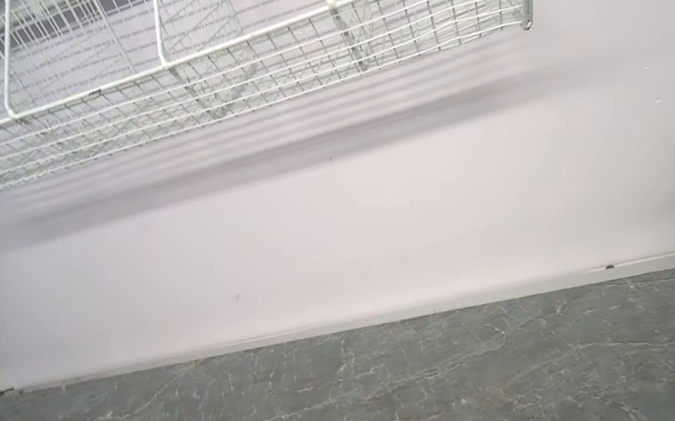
In this picture, how far from the camera is pixel (366, 405)?
1) 0.465 m 2) 2.176 m 3) 0.778 m 4) 1.301 m
1) 0.465 m
I need to know: is pixel (599, 9) over 0.2 m from the camera?
1) No 2) Yes
2) Yes
Less than 0.2 m between the lens and pixel (608, 299)?
1) No 2) Yes
1) No
From where this photo was taken, how far away is pixel (612, 59)?
1) 0.449 m 2) 0.865 m
1) 0.449 m
Estimate how far from the lens pixel (669, 109) is.
1) 0.790 m 2) 0.458 m 3) 1.363 m 4) 2.353 m
2) 0.458 m
distance camera pixel (305, 339)
1) 0.574 m 2) 0.279 m 3) 0.194 m 4) 0.400 m
1) 0.574 m
From this vantage point, how far off is pixel (242, 338)?
1) 0.975 m 2) 0.643 m
2) 0.643 m
What distance separates pixel (608, 299) from pixel (612, 59)?
1) 0.103 m 2) 0.053 m 3) 0.198 m 4) 0.028 m
3) 0.198 m
